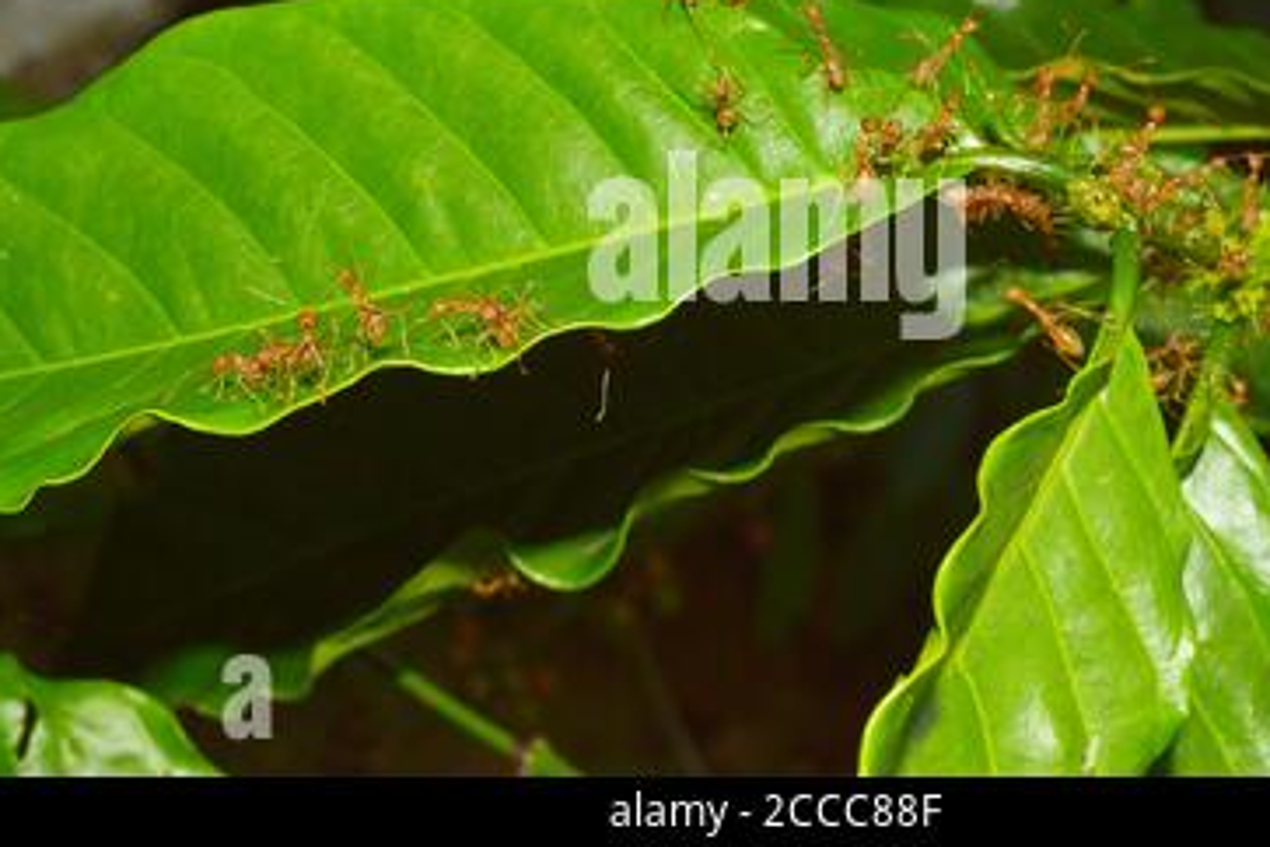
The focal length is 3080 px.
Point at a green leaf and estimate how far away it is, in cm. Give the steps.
Position in the image: (477, 477)
Opposite edges: (85, 617), (1002, 309)
Span in the image = sqrt((1002 - 85)^2 + (617 - 309)^2) = 967 px
Actual span ≈ 10.9 cm
Depth = focal length * actual span / span in the image = 3080 * 10.9 / 967 = 34.7 cm
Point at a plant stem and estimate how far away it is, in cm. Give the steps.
Position in the image: (449, 705)
Opposite edges: (365, 652), (519, 754)
Span in the image = sqrt((519 - 365)^2 + (754 - 652)^2) = 185 px
Actual span ≈ 2.3 cm
Depth = focal length * actual span / span in the image = 3080 * 2.3 / 185 = 38.3 cm
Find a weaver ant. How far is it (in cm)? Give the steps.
Position in the image: (278, 362)
Opposite edges: (215, 379), (320, 348)
Span in the image = sqrt((320 - 215)^2 + (379 - 348)^2) = 109 px
Actual span ≈ 1.0 cm
Depth = focal length * actual span / span in the image = 3080 * 1.0 / 109 = 28.3 cm
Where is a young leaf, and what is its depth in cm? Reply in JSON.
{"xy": [1142, 33], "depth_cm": 34.9}
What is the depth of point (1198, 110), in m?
0.342
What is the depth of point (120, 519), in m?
0.357
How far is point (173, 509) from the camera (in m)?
0.355
